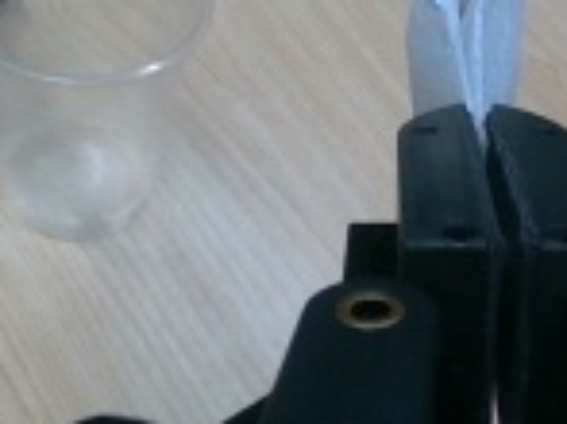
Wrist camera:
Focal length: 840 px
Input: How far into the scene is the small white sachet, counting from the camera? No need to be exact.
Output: 120 millimetres.
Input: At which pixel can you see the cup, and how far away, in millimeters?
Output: (x=79, y=55), 289 millimetres
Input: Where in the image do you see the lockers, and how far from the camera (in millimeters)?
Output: I can't find the lockers in this picture.
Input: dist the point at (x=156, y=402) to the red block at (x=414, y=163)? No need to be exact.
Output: This photo doesn't show any red block.
